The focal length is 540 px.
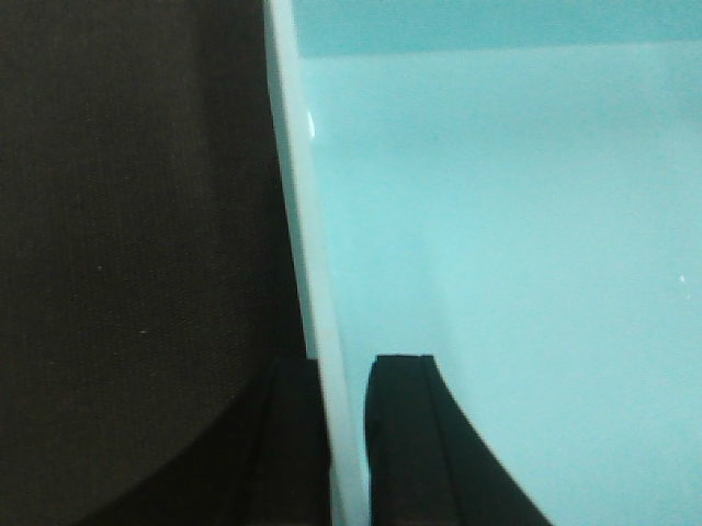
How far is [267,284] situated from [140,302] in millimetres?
52

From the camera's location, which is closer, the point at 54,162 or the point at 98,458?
the point at 98,458

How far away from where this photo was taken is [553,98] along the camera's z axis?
22.7 cm

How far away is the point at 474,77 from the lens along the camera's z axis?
221 millimetres

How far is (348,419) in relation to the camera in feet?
0.277

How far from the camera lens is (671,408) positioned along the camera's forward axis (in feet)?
0.689

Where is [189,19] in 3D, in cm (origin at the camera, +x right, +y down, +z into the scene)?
(-7.1, -10.5, 25.9)

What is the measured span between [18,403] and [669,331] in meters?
0.257

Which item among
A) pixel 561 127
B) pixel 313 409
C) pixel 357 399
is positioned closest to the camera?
pixel 313 409

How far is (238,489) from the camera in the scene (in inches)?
2.60

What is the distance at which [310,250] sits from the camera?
0.119 metres

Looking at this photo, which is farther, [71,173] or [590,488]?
[71,173]

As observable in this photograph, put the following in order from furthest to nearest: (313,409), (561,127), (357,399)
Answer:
(561,127) > (357,399) > (313,409)

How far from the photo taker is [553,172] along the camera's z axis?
0.221 metres

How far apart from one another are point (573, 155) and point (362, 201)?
90 mm

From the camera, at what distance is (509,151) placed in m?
0.219

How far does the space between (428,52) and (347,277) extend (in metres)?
0.097

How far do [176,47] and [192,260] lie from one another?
102mm

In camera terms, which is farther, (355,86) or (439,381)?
(355,86)

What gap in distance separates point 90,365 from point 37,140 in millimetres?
99

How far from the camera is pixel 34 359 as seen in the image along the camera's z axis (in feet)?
0.713

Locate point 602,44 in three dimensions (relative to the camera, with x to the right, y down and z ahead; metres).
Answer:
(0.114, -0.084, 0.234)

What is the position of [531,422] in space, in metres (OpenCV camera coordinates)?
(0.072, 0.068, 0.202)
